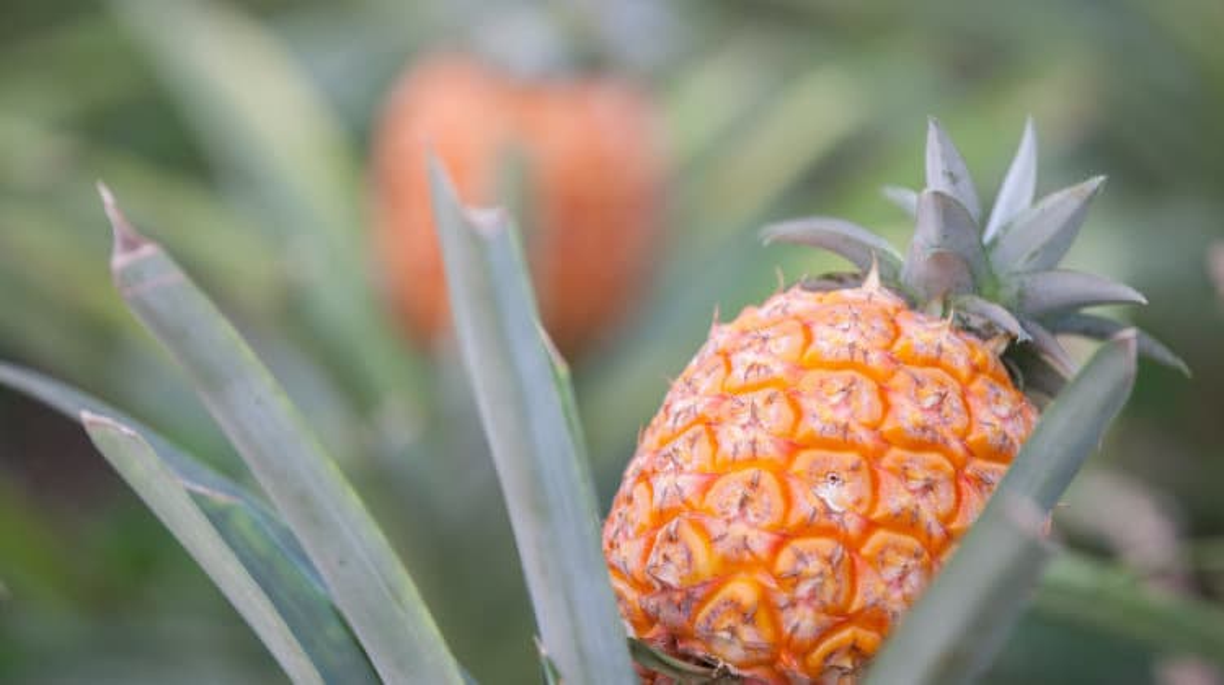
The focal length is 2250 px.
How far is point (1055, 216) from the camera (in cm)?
59.4
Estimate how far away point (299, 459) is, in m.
0.51
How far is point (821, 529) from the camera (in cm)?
56.7
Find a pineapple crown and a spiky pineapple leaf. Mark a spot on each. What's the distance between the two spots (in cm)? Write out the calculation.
Pineapple crown: at (988, 263), depth ~ 60.2 cm
Spiky pineapple leaf: at (838, 242), depth ~ 61.7 cm
Offset across the image ~ 3.9 cm
Depth offset = 61.7 - 60.2 = 1.5 cm
Distance = sqrt(offset across the image**2 + depth offset**2) = sqrt(3.9**2 + 1.5**2) = 4.2 cm
